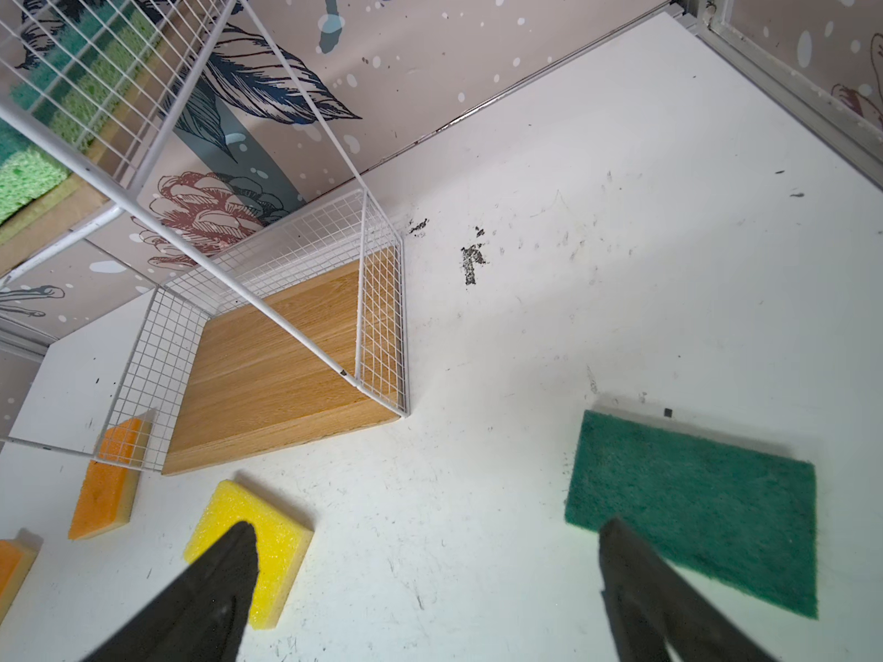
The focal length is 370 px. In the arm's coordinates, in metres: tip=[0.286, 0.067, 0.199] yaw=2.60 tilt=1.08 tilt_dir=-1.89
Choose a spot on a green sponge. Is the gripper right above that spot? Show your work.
Green sponge: at (701, 510)
Where the gripper would land: (540, 562)
Offset right in the picture ≈ 0.094 m
Offset up in the picture ≈ 0.020 m
Picture right, in the arm's axes = (cos(yaw), sin(yaw)) = (cos(2.60), sin(2.60)) = (-0.857, 0.516)
Picture up, in the arm's axes = (-sin(yaw), cos(yaw)) = (-0.516, -0.857)
Move = offset right × picture right + offset up × picture up = 0.094 × (-0.857, 0.516) + 0.020 × (-0.516, -0.857) = (-0.091, 0.031) m
Target = tip + move = (0.286, 0.067) + (-0.091, 0.031) = (0.195, 0.098) m
Length of the move = √((-0.091)² + 0.031²) = 0.096 m
Lined up (within 0.02 m)? 0.096 ≥ 0.02, so no
